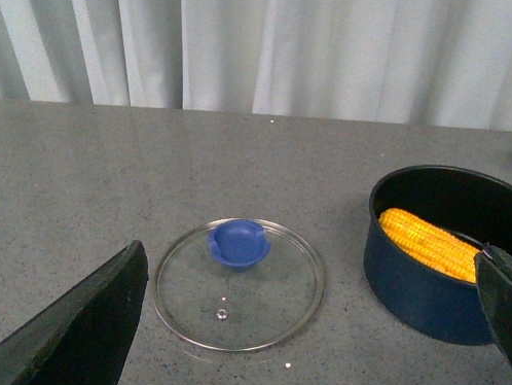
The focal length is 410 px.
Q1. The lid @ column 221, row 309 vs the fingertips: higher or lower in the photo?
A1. lower

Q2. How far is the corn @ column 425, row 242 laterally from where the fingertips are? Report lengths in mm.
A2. 138 right

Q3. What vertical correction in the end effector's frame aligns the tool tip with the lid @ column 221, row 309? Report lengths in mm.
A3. 230 down

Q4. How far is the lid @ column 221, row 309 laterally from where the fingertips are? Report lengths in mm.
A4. 53 left

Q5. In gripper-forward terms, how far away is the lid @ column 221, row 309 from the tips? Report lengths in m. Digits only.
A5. 0.187

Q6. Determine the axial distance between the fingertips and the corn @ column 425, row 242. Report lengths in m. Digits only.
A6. 0.223

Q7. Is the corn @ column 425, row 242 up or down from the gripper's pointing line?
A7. down

